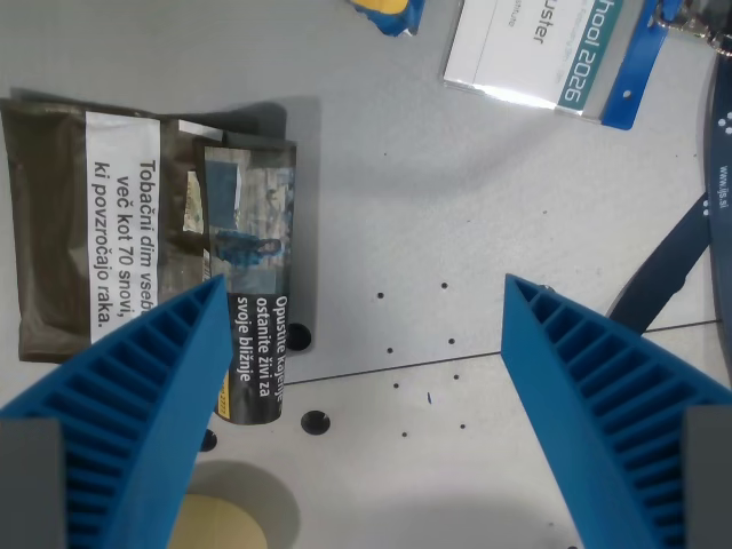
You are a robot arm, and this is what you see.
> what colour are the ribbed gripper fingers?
Blue
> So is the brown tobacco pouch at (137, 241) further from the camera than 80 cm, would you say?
nope
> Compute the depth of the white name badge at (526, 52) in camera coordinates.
33.3 cm
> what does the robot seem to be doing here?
The open gripper is hovering over a surface with scattered items, perhaps about to pick one up, but it isn't holding anything yet.
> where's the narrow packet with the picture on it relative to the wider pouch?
The narrow packet lies against the right side of the wider pouch, partly overlapping it.
